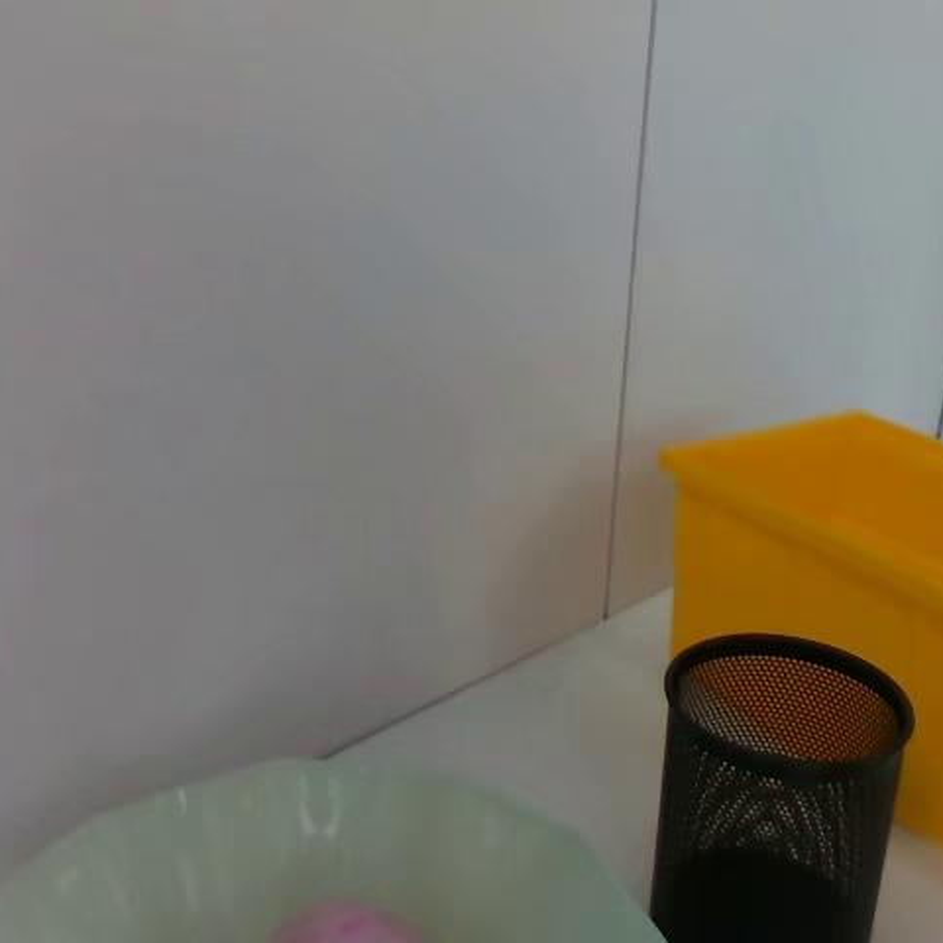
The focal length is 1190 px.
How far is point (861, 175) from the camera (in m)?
0.724
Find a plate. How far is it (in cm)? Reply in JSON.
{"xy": [283, 828], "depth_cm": 42.8}
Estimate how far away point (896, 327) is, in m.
0.823
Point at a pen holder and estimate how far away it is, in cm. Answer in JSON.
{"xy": [782, 788], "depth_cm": 37.7}
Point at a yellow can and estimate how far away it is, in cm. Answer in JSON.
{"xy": [930, 592], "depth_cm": 45.7}
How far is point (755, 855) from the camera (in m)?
0.390
